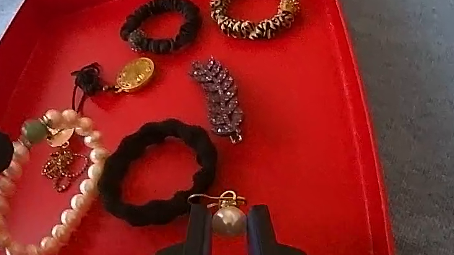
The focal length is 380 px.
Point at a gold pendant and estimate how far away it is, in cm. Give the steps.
Pixel: (135, 73)
Endpoints: (114, 85), (154, 65)
Size in pixels = √((154 − 114)² + (85 − 65)²) = 45 px
True size ≈ 2.7 cm
Depth = focal length × true size / size in pixels = 380 × 2.7 / 45 = 22.8 cm
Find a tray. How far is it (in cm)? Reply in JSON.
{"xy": [304, 158], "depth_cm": 16.4}
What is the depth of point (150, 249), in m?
0.159
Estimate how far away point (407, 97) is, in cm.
16.9
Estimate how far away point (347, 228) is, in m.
0.140
